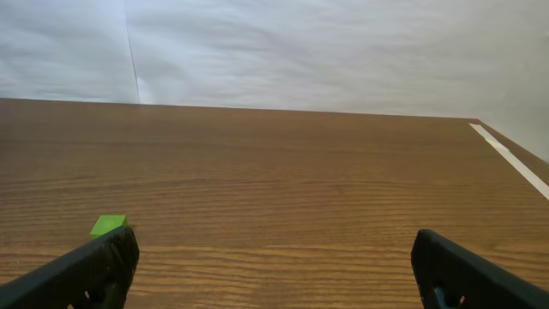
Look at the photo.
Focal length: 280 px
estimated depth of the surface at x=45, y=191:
14.0 in
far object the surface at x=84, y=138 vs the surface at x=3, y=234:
The surface at x=84, y=138
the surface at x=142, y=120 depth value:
21.2 in
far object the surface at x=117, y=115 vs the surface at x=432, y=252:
The surface at x=117, y=115
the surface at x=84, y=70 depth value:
22.1 in
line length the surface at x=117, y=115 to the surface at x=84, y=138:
3.8 in
